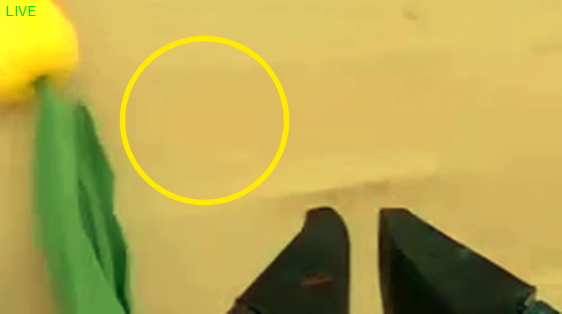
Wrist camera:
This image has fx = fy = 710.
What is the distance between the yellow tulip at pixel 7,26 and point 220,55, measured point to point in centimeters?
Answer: Just about 7.6cm.
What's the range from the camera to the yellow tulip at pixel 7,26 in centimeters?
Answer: The camera is 20.6cm from the yellow tulip at pixel 7,26.
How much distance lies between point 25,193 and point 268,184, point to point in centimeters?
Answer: Roughly 8.1cm in a straight line.
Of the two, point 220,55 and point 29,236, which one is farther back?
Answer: That's point 220,55.
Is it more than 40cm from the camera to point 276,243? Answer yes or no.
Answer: No.
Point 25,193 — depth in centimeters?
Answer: Estimated at 22.0cm.
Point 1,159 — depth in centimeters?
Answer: Maybe 22.0cm.
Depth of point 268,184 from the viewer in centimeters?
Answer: Looks like 25.2cm.
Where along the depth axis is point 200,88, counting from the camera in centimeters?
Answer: The camera is 24.9cm from point 200,88.
